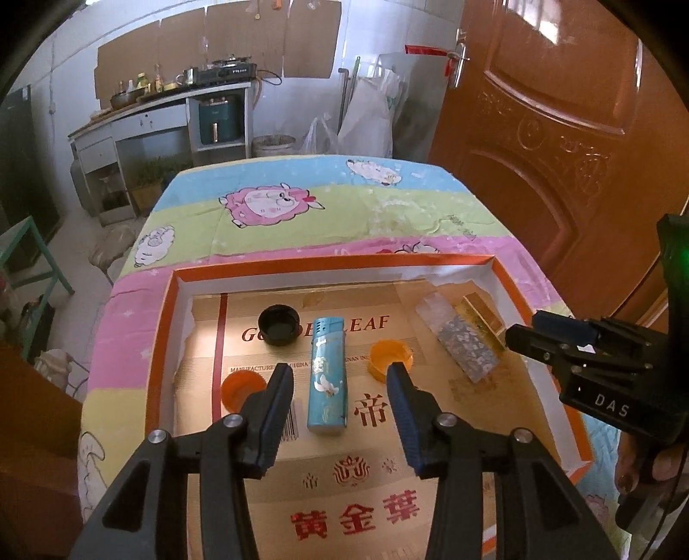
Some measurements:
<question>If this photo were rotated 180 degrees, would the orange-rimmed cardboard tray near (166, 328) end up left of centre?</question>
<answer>no</answer>
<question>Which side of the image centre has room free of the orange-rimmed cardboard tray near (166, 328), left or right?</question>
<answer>right</answer>
